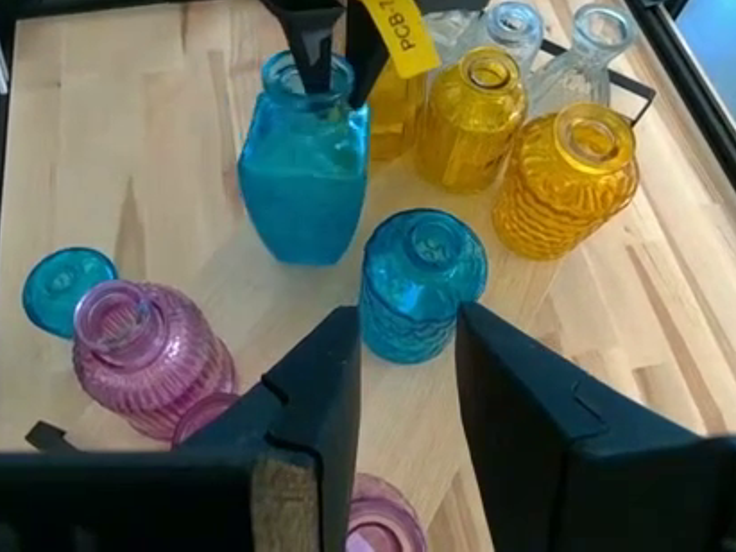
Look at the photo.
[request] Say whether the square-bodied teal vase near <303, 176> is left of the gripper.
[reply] yes
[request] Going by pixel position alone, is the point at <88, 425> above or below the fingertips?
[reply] In the image, the point at <88, 425> is below the fingertips.
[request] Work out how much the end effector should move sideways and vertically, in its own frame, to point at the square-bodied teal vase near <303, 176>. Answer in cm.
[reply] To line the gripper up with the square-bodied teal vase near <303, 176> in its own frame, it should move 3.6 centimeters to the left and 2.1 centimeters down.
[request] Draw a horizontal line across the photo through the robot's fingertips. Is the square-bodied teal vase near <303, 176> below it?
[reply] No.
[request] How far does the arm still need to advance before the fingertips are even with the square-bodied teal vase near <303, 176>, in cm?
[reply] Counting only the direction the gripper points, the square-bodied teal vase near <303, 176> is ahead of the jaw tips by 18.6 centimeters.
